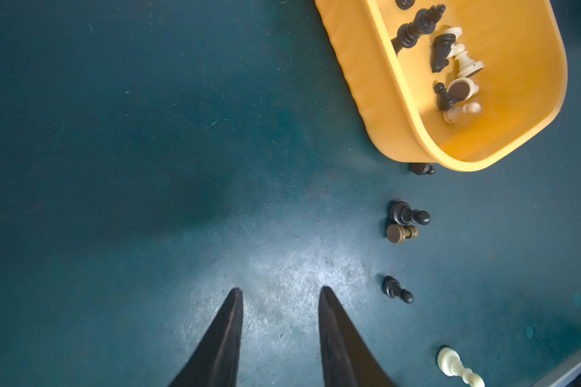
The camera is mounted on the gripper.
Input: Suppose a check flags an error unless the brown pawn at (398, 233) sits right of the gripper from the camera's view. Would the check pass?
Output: yes
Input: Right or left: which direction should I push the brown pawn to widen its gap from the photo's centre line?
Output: right
